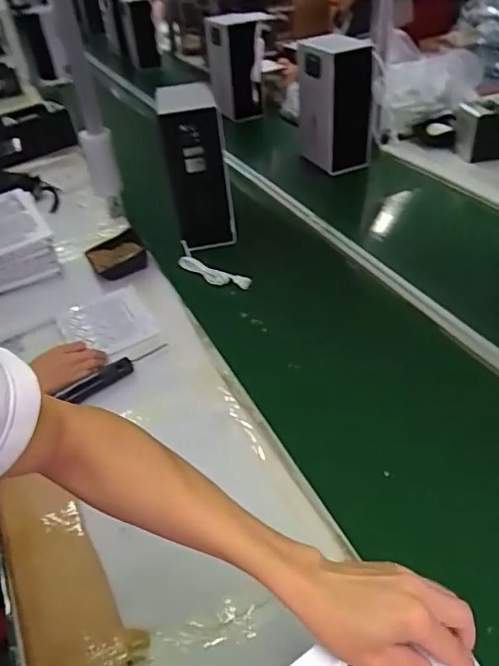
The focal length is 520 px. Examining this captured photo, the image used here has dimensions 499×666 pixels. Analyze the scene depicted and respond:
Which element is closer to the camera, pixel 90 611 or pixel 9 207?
pixel 90 611

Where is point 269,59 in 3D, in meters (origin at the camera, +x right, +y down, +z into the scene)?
(0.084, -1.172, 2.229)

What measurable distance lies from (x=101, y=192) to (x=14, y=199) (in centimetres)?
27.1

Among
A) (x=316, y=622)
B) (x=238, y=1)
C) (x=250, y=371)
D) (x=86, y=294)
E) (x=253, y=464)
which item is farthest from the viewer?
(x=238, y=1)

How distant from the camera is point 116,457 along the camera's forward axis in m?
0.440

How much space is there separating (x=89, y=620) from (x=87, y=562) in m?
0.071

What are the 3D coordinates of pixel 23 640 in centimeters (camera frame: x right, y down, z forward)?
(-27.4, 37.1, 62.9)

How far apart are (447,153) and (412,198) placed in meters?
0.182

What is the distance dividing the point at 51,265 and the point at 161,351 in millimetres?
458

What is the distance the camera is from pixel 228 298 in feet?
4.004

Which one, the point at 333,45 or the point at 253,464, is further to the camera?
the point at 333,45

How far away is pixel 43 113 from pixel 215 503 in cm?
194.9

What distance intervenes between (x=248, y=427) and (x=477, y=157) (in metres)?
1.307

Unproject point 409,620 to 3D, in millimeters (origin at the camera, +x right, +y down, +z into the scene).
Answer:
(115, 206, 373)

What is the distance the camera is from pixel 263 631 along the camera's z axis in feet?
2.085

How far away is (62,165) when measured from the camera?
1950mm

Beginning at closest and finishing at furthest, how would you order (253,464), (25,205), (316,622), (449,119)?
1. (316,622)
2. (253,464)
3. (25,205)
4. (449,119)

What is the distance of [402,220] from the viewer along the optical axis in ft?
5.721

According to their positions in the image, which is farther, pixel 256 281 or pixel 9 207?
pixel 9 207

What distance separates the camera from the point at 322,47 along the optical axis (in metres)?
1.463

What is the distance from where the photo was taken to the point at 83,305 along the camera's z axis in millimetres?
1186

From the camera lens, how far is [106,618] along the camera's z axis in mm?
636

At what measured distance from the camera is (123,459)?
1.445ft
